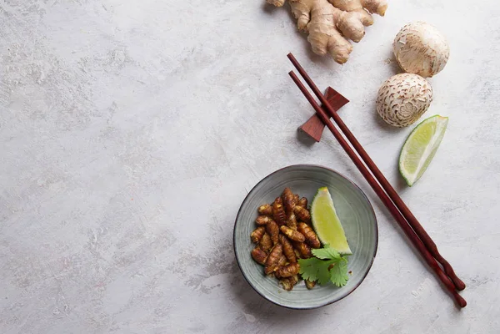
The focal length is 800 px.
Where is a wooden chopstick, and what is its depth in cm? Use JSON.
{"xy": [382, 180], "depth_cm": 62.6}
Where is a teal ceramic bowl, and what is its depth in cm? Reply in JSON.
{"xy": [347, 213], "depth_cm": 62.8}
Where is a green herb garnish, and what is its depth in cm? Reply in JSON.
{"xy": [325, 267], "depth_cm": 60.8}
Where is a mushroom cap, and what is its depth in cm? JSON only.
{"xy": [421, 49], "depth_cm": 62.6}
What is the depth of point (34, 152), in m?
0.628
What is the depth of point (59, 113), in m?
0.631
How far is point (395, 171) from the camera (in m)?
0.647
